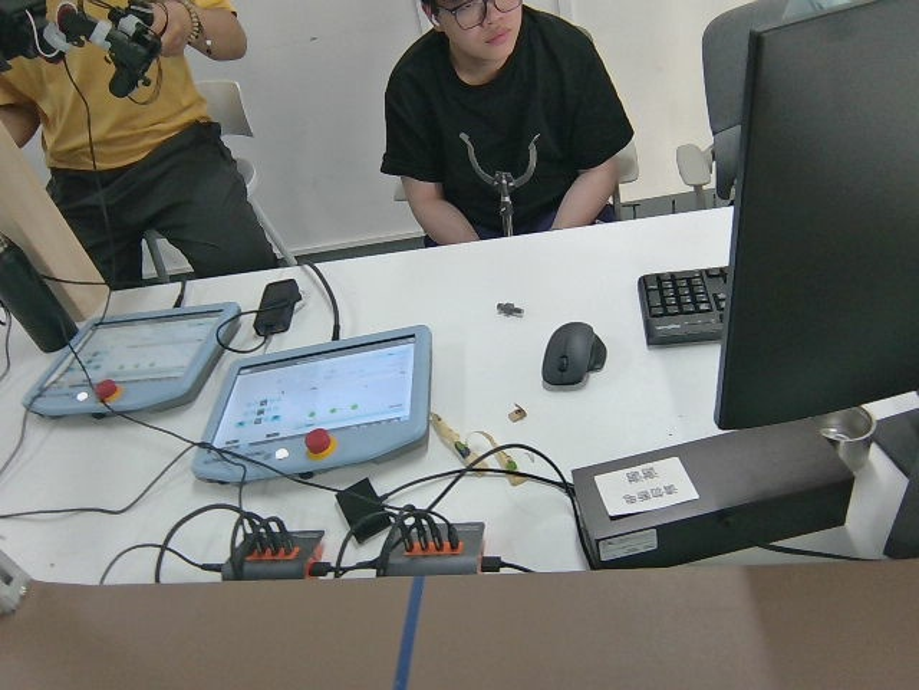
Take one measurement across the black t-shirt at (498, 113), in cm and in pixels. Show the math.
Real size ≈ 44.1 cm
Endpoints: (425, 180), (584, 35)
Size in the image = √((584 - 425)² + (180 - 35)²) = 215 px
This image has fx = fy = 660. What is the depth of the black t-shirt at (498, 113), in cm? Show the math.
Distance from the camera = focal length · real size / size in the image = 660 · 44.1 / 215 = 135.4 cm
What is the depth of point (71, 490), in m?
0.865
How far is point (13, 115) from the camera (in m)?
1.442
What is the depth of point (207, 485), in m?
0.815
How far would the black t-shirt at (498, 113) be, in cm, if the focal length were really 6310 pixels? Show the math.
Distance from the camera = focal length · real size / size in the image = 6310 · 44.1 / 215 = 1294.3 cm
